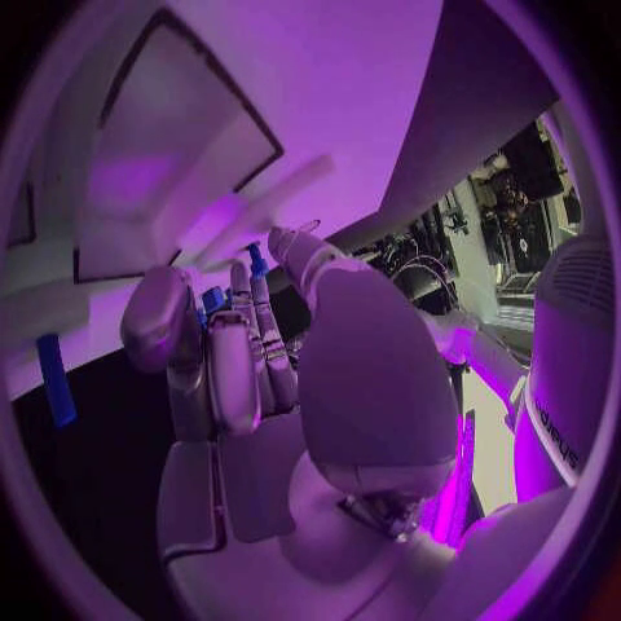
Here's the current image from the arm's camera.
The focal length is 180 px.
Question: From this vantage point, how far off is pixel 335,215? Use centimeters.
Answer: 16.6 cm.

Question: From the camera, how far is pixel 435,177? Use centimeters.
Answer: 17.2 cm.

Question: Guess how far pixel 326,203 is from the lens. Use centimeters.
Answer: 13.0 cm.

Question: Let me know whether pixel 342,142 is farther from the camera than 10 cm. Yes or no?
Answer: No.

